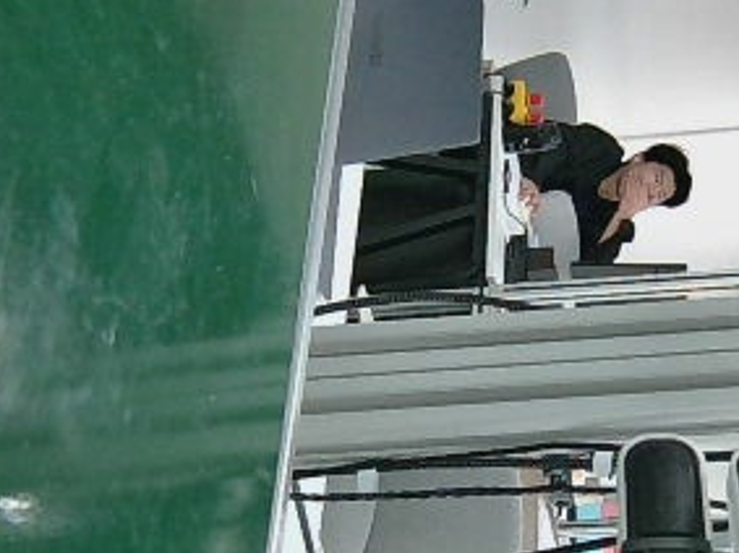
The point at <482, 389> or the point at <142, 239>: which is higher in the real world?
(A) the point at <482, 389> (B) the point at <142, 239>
A
